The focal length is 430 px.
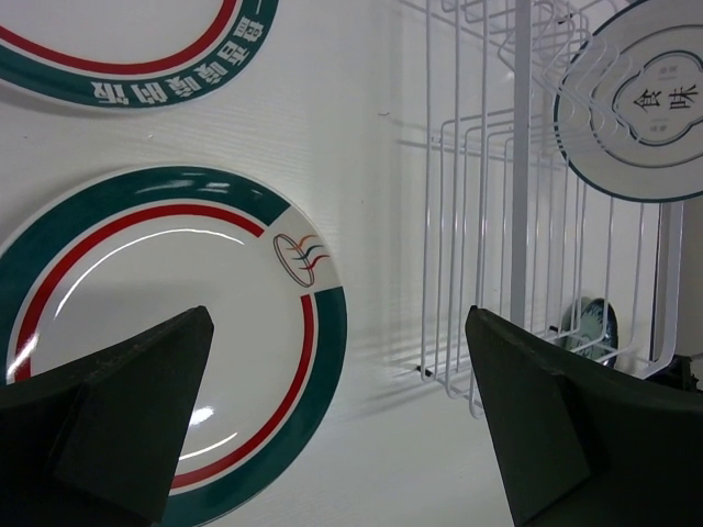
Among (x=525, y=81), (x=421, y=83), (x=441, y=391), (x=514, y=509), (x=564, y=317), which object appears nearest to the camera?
(x=514, y=509)

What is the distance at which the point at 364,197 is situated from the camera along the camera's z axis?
32.2cm

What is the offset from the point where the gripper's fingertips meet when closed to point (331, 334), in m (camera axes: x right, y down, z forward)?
(-0.010, 0.029, 0.143)

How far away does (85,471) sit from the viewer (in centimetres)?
7.9

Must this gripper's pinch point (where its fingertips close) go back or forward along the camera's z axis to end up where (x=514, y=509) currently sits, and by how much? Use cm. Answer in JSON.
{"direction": "back", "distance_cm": 4.4}

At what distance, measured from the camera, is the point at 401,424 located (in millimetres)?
361

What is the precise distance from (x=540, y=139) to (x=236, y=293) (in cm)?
38.2

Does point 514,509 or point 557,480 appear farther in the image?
point 514,509

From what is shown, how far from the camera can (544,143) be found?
0.479 m

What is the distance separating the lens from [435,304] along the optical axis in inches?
14.95

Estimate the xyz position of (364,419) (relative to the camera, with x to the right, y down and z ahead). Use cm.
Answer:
(0.7, 12.2, 33.5)

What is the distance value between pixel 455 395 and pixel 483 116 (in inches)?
10.25

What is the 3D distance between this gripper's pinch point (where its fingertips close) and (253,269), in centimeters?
13.3

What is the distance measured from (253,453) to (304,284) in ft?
0.359

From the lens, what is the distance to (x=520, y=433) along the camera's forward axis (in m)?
0.101

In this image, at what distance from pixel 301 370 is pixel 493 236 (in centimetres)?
24.4

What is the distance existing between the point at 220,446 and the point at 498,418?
0.199 m

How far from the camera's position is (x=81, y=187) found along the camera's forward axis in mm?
195

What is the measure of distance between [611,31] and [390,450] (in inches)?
17.80

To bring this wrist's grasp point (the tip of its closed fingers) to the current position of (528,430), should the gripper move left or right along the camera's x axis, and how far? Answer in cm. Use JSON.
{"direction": "right", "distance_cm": 4.6}

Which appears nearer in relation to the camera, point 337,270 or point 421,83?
point 337,270

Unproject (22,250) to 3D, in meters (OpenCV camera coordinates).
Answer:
(-0.145, -0.006, 0.185)

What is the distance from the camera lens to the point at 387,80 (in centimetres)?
32.9

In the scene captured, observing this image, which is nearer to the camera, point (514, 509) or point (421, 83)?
point (514, 509)

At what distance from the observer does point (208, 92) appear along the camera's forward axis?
0.223m

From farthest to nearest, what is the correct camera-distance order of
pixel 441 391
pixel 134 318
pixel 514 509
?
pixel 441 391 > pixel 134 318 > pixel 514 509

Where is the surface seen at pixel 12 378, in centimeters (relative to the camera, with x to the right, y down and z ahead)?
(-15.6, 5.2, 19.4)
